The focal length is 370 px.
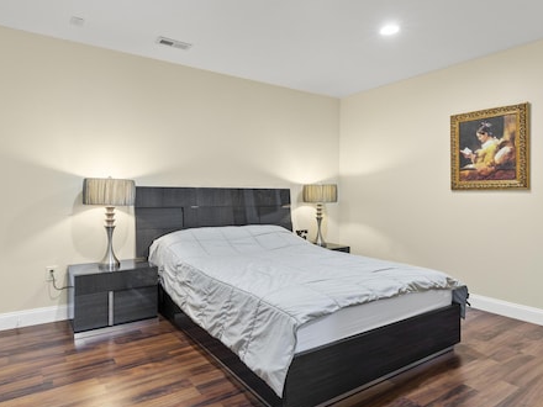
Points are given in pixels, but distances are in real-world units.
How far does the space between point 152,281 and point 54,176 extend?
128cm

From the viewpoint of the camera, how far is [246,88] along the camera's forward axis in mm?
4369

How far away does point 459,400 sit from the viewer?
218cm

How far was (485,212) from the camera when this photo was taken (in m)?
3.80

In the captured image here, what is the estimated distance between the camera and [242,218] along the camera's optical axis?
4.26 meters

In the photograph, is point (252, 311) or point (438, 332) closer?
point (252, 311)

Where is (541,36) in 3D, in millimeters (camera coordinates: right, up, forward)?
(2340, 1461, 3323)

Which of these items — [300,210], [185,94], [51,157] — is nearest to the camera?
[51,157]

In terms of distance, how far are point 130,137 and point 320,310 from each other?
2.61 m

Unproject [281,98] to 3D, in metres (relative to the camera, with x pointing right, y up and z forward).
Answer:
(0.12, 1.35, 4.69)

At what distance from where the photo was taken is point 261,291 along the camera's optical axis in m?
2.19

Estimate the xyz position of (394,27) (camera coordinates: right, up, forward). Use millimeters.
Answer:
(1016, 1469, 3105)

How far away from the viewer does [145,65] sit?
12.0ft

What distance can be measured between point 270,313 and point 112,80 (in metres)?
2.77

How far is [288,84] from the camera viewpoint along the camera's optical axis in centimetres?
461

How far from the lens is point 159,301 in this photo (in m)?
3.55

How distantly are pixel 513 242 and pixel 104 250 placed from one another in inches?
152

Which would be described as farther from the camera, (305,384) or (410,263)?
(410,263)

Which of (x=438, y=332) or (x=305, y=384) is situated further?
(x=438, y=332)

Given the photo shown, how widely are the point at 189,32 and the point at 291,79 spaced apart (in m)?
1.62

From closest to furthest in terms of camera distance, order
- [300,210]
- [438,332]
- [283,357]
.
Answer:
[283,357] → [438,332] → [300,210]

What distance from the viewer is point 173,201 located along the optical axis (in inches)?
149

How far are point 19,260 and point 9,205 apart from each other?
0.48 meters
